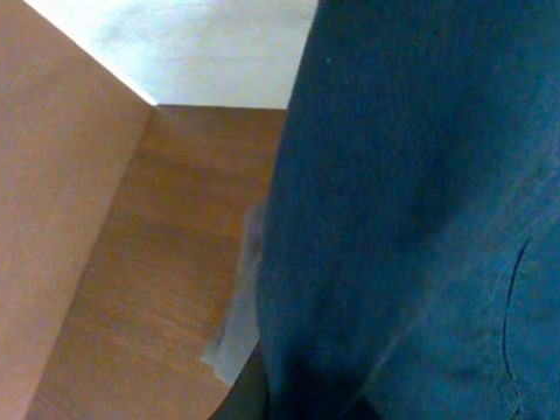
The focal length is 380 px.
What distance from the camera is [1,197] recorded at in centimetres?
38.5

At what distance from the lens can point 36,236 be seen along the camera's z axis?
0.421 metres

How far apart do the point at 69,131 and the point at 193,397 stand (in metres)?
0.313

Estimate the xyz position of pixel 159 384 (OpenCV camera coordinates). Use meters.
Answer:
(-0.117, 0.169, 0.372)

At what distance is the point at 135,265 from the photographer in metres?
0.439

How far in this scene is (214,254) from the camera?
40.0 cm

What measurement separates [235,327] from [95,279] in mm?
232

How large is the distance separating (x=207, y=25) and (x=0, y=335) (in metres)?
0.373

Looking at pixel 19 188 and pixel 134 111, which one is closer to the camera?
pixel 19 188

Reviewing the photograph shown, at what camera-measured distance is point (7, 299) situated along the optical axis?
403 millimetres

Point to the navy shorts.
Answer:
(452, 211)

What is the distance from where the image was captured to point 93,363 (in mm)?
413

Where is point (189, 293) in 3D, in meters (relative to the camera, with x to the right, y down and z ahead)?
(-0.092, 0.086, 0.395)

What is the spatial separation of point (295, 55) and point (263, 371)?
0.311 metres

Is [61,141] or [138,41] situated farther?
[61,141]

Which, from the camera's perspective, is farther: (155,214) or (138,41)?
(155,214)

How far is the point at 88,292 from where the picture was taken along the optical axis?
0.455 m

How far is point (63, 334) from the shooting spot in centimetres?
44.5
